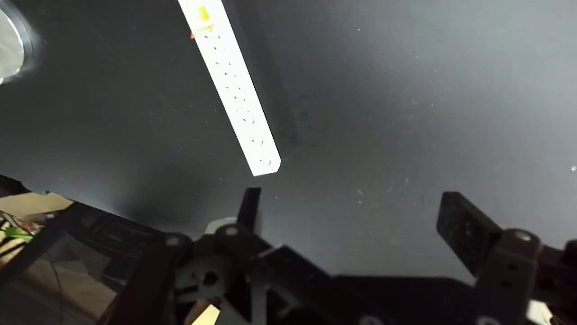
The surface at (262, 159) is 23 millimetres above the table.
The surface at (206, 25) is 28 millimetres above the table.
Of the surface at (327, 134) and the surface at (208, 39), the surface at (208, 39) is higher.
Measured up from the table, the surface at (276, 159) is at 19 millimetres.
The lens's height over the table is 543 millimetres.
